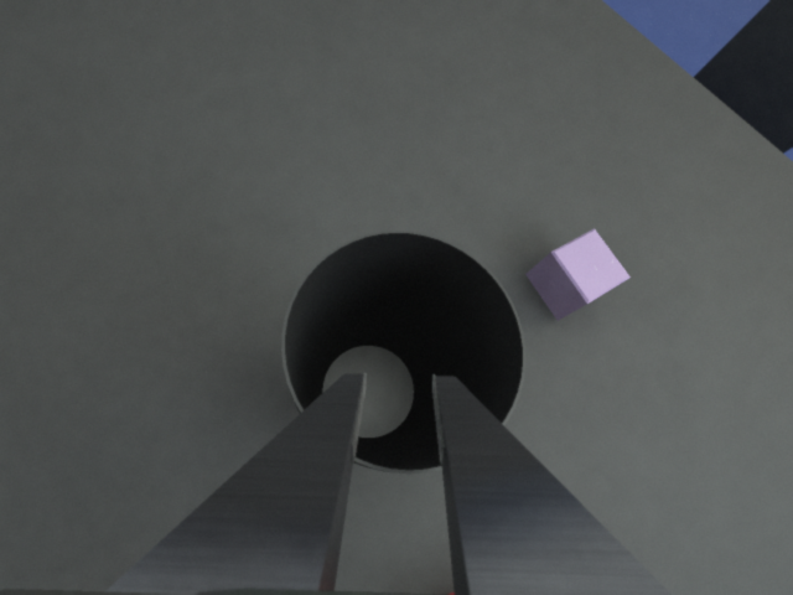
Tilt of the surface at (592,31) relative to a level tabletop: 0 deg
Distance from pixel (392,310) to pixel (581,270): 132 millimeters
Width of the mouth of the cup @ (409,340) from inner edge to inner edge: 90 millimeters
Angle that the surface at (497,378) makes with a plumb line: 1 deg
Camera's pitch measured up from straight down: 22 deg
